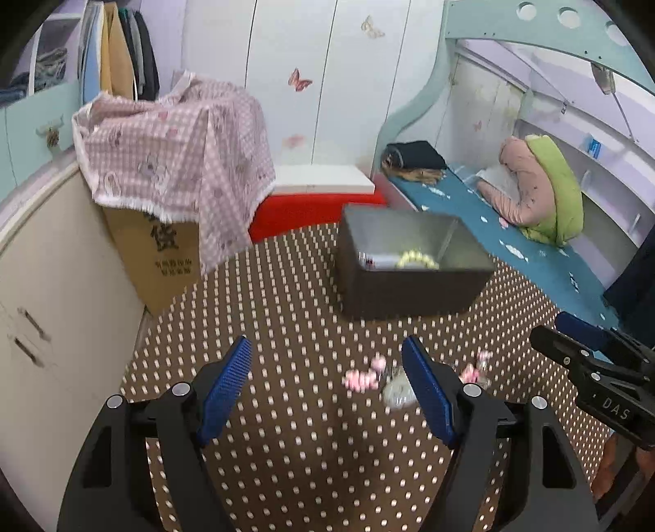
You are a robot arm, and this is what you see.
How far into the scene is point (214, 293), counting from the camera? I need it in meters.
Approx. 0.238 meters
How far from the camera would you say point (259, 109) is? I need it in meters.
Approx. 0.984 meters
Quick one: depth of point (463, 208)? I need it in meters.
Approx. 1.142 meters
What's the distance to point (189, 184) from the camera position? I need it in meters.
Approx. 0.564 meters
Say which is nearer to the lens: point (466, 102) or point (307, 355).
Point (307, 355)
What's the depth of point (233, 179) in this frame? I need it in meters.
Approx. 0.705 meters
